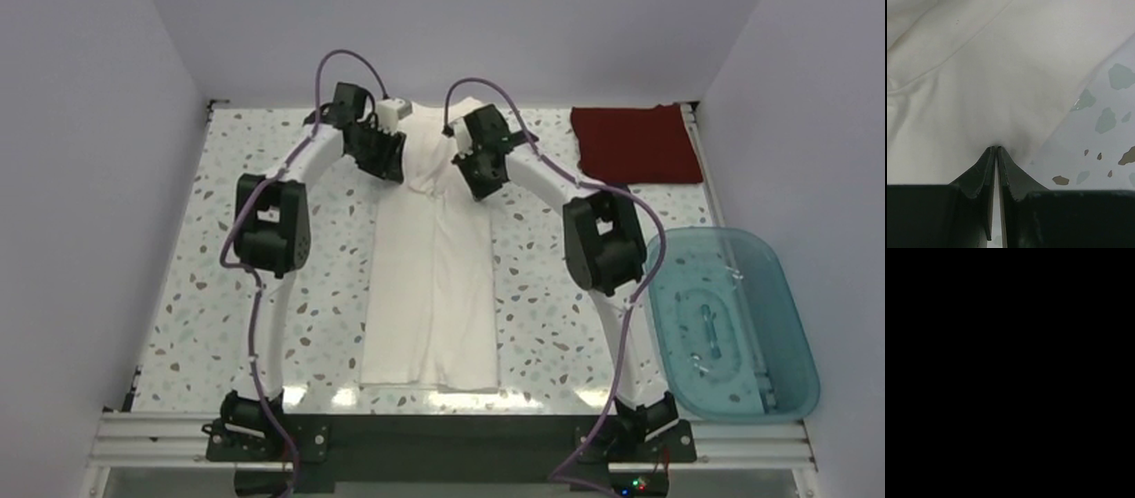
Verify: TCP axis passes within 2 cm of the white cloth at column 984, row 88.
No
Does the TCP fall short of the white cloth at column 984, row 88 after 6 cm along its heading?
No
